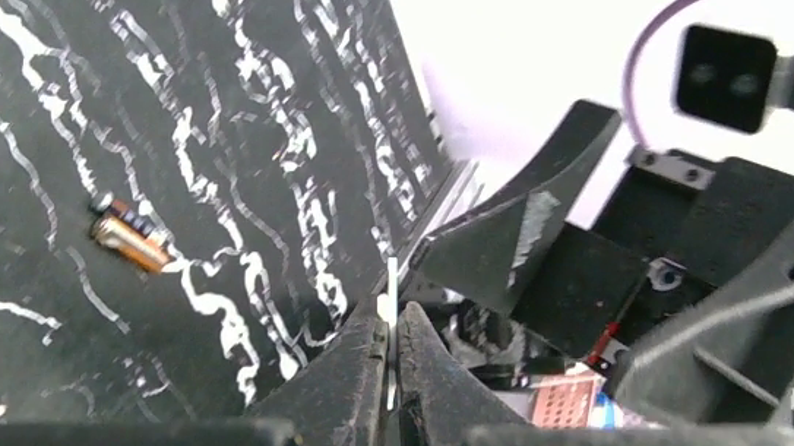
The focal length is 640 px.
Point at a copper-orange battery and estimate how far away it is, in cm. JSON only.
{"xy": [113, 234], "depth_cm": 31.8}
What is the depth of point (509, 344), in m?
0.497
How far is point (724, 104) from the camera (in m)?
0.268
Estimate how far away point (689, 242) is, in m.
0.243
